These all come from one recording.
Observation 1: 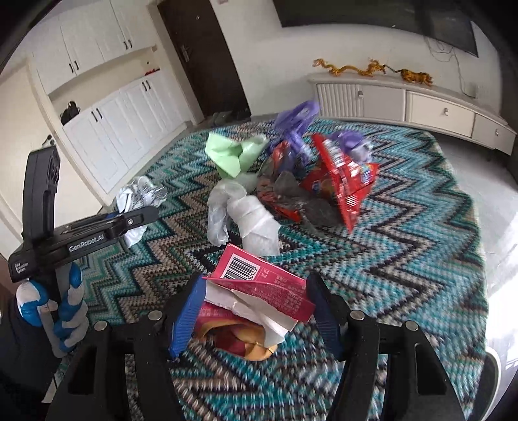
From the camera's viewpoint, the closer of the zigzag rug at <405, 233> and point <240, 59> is the zigzag rug at <405, 233>.
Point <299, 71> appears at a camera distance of 1133 mm.
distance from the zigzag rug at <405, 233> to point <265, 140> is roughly 187 mm
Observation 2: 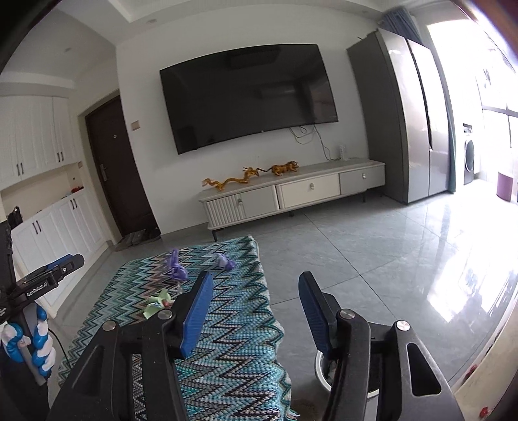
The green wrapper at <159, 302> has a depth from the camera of 415 mm.
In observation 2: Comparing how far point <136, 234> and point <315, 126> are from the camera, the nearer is point <315, 126>.
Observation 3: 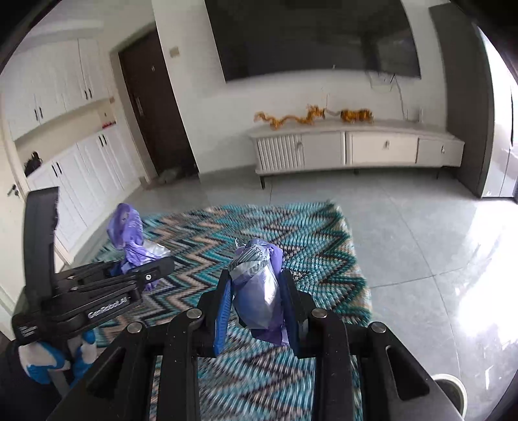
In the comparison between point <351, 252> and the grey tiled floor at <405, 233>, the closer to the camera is point <351, 252>.
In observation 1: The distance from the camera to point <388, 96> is 830 mm.
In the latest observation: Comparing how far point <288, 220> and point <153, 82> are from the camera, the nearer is point <288, 220>.
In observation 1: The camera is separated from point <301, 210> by 169 mm.
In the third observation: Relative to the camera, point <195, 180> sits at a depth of 1895 mm.
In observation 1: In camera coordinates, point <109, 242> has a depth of 131 mm.
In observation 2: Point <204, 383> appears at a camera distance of 249 mm.
